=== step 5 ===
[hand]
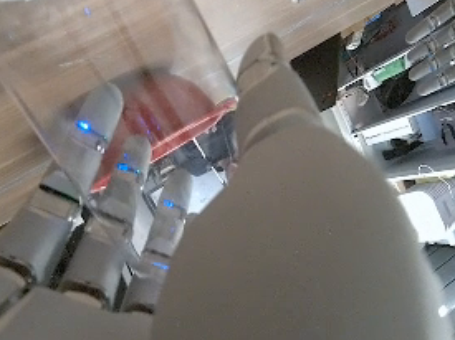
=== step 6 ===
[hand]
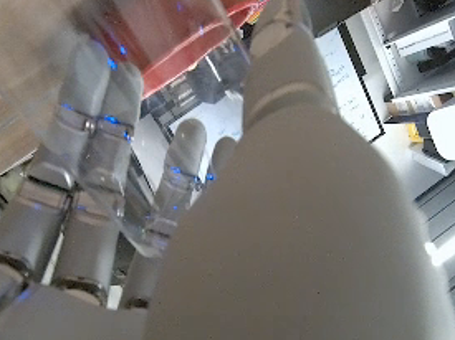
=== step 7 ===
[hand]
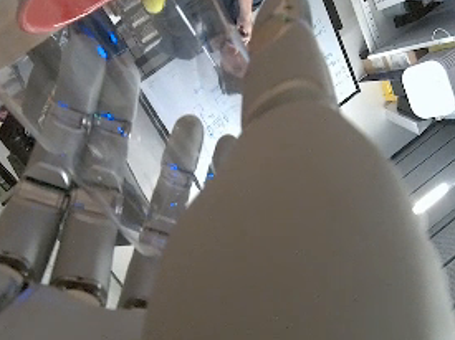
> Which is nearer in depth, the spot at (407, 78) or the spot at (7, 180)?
the spot at (7, 180)
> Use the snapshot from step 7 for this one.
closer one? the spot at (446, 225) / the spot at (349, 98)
the spot at (446, 225)
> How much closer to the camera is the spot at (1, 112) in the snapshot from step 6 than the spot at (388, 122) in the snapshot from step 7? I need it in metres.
2.48 meters
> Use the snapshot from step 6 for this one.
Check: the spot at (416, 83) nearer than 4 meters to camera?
yep
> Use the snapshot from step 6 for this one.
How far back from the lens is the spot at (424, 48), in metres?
roughly 2.34 meters
